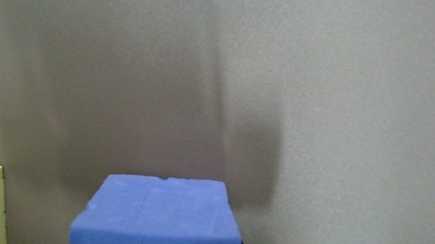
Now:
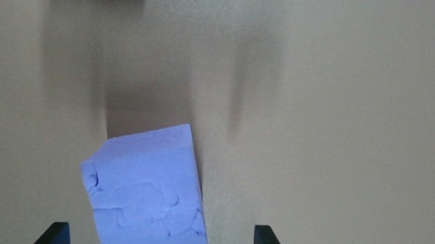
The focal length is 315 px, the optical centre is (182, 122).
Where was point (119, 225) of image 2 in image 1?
out of view
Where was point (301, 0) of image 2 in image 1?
out of view
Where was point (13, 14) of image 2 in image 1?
out of view
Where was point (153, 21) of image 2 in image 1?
out of view
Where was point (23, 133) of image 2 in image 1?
out of view
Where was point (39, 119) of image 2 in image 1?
out of view
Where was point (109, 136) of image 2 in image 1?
out of view
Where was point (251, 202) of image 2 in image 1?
out of view
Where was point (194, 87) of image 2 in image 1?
out of view
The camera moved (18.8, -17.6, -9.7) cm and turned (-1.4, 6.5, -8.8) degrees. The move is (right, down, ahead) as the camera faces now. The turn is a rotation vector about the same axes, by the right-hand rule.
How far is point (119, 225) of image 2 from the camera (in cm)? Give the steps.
Same point in image 1: out of view, so can't triangulate
Estimated depth ≈ 17.0 cm
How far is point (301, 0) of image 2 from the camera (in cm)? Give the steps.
Same point in image 1: out of view, so can't triangulate
Estimated depth ≈ 20.3 cm
